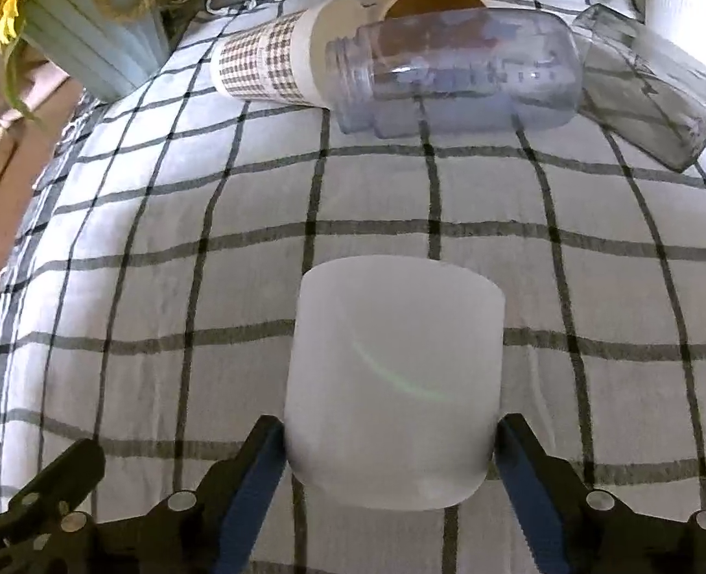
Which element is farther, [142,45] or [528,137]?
[142,45]

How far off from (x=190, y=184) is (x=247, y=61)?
8.3 cm

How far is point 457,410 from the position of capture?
0.304ft

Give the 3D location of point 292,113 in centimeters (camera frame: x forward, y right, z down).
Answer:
(24.1, -4.1, -11.3)

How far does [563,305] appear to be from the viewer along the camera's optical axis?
15.3cm

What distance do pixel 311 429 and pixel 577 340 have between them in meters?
0.115

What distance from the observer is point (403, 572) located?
0.121 metres

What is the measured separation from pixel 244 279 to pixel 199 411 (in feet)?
0.218

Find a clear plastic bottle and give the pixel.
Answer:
(455, 70)

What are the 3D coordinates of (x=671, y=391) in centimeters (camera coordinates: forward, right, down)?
(12.5, 13.5, 4.2)

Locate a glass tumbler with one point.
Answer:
(652, 89)

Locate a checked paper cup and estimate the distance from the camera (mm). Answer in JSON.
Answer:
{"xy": [271, 61], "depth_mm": 196}

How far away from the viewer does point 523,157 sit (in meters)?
0.191

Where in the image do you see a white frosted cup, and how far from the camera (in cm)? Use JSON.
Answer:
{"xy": [394, 384], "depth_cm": 9.2}

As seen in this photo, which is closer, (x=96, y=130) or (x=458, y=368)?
(x=458, y=368)

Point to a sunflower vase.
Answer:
(89, 28)

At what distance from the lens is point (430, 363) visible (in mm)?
94

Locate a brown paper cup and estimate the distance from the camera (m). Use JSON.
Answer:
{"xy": [429, 0], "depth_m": 0.183}

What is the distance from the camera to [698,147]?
14.5cm

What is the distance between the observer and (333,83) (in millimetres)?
183

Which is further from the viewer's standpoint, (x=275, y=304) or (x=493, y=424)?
(x=275, y=304)

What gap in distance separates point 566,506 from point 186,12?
1.708ft

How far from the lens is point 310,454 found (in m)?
0.097
